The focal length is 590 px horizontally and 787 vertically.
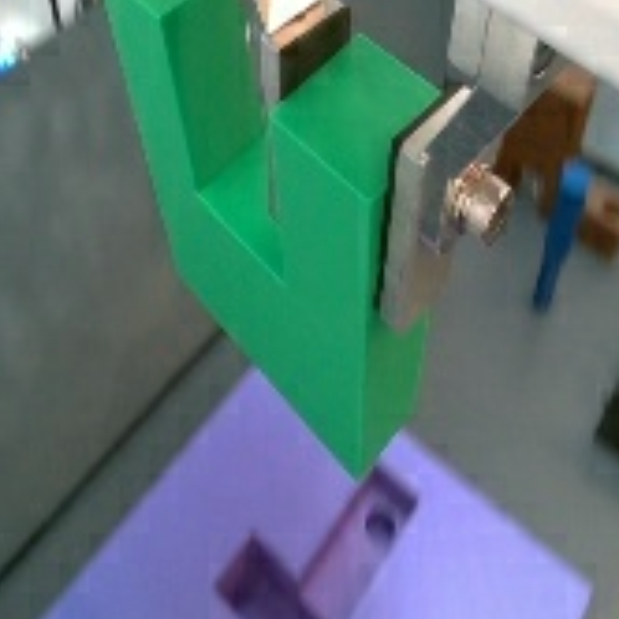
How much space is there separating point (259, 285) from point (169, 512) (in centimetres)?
20.2

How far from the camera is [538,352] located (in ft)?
1.53

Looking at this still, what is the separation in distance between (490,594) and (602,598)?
104 millimetres

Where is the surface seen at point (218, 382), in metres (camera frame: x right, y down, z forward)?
(-0.072, 0.044, 0.463)

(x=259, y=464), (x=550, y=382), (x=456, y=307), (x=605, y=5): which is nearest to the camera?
(x=605, y=5)

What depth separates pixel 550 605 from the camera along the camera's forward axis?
308 mm

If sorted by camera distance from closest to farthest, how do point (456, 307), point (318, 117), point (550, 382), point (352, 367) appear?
point (318, 117) < point (352, 367) < point (550, 382) < point (456, 307)

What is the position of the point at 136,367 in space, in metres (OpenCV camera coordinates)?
(-0.131, 0.033, 0.443)

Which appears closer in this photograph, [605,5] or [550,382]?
[605,5]

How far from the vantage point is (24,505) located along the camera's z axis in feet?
1.29

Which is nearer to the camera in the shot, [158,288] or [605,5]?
[605,5]

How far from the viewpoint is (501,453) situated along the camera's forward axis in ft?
1.38

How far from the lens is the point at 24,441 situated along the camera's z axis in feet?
1.30

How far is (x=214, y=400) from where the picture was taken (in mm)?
454

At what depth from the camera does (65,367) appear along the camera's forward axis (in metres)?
0.41

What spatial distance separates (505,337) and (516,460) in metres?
0.09

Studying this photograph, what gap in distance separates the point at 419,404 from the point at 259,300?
0.28m

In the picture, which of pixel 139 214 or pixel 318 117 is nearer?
pixel 318 117

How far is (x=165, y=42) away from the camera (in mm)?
159

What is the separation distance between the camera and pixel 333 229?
13.4 cm

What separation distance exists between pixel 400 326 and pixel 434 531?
224 millimetres

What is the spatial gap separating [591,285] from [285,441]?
30.3cm

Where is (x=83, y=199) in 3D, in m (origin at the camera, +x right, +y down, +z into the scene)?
(-0.164, -0.060, 0.430)
